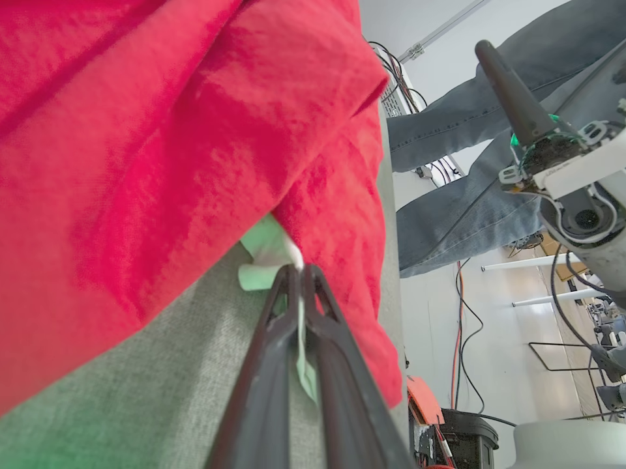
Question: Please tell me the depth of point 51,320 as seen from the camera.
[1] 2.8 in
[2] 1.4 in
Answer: [1] 2.8 in

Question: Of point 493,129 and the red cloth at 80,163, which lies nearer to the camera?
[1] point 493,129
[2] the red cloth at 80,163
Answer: [2] the red cloth at 80,163

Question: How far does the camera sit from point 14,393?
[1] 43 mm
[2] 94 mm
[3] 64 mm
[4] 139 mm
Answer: [3] 64 mm

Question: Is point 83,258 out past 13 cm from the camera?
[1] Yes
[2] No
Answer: [2] No

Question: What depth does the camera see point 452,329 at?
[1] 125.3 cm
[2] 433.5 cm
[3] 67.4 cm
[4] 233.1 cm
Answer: [1] 125.3 cm

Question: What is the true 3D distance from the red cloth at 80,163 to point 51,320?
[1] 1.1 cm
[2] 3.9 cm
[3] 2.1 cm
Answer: [2] 3.9 cm

